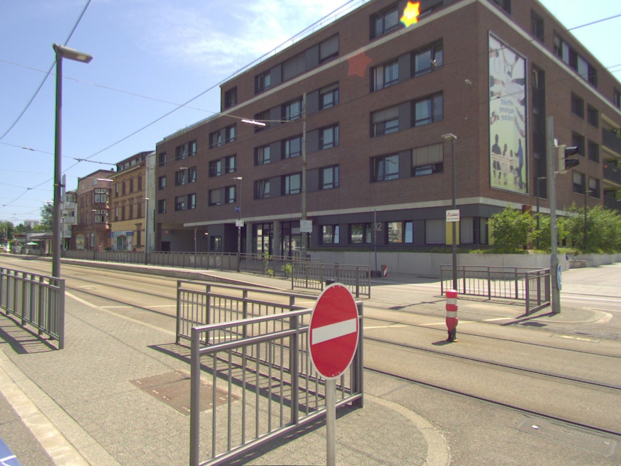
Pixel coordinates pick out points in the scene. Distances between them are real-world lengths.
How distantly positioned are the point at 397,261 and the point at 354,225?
4.84 metres

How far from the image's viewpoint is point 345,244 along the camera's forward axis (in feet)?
88.3

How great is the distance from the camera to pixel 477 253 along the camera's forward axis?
20018 mm

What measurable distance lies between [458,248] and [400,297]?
425 inches

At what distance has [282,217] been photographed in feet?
103

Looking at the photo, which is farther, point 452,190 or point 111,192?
point 111,192

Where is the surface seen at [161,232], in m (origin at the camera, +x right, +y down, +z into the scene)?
(-19.14, -0.07, 48.52)

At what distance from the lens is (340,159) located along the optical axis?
27318mm

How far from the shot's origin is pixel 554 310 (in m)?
9.68

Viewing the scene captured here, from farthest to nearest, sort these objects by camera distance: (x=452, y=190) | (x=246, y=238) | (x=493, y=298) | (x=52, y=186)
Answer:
(x=246, y=238) → (x=452, y=190) → (x=493, y=298) → (x=52, y=186)

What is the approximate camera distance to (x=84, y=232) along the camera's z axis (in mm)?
69838

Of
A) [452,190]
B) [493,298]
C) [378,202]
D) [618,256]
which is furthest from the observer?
[618,256]

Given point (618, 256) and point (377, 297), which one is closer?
point (377, 297)

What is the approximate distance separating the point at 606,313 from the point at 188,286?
13.4m

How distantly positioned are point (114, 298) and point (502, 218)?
60.4 ft

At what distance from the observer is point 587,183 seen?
32.4 m

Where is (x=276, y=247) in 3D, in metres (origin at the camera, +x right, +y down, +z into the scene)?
(-2.88, 1.18, 32.42)

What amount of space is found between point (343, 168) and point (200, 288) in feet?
50.5

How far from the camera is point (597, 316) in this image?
8945 millimetres

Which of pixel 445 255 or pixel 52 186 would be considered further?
pixel 445 255

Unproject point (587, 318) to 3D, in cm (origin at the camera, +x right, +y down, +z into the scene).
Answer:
(590, 177, 875)

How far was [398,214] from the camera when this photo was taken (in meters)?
24.1

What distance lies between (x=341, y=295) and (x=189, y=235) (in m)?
42.6
